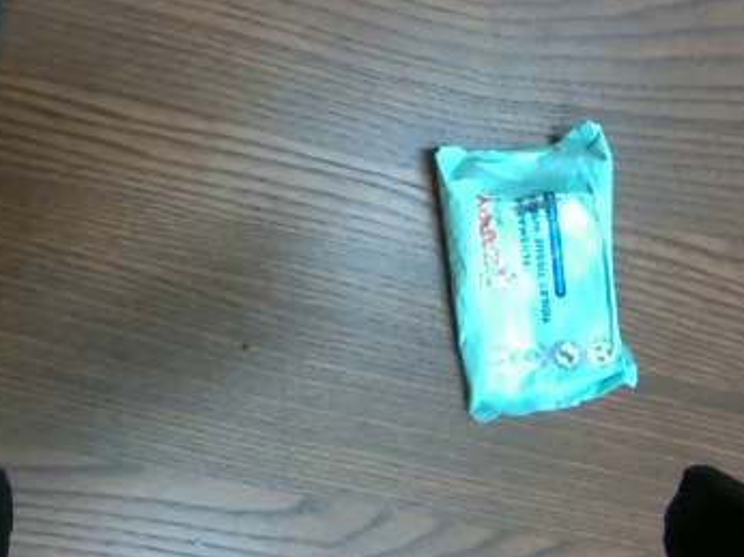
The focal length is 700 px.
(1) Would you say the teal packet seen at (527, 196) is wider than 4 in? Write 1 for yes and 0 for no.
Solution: 0
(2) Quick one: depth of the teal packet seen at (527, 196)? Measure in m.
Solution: 0.310 m
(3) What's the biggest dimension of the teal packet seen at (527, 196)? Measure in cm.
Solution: 12.0 cm
